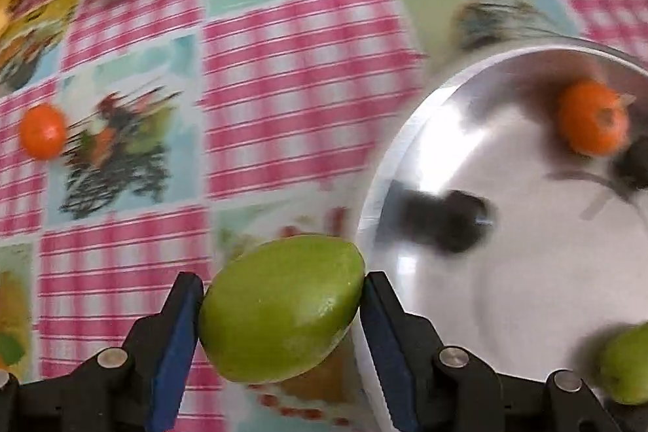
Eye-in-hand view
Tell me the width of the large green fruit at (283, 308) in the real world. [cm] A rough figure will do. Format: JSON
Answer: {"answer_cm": 5}
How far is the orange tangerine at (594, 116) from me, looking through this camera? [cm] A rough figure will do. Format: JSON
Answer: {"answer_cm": 14}
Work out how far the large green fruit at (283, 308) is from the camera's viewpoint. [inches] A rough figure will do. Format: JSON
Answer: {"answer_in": 4}
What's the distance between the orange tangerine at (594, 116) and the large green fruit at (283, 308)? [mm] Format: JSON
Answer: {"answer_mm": 165}
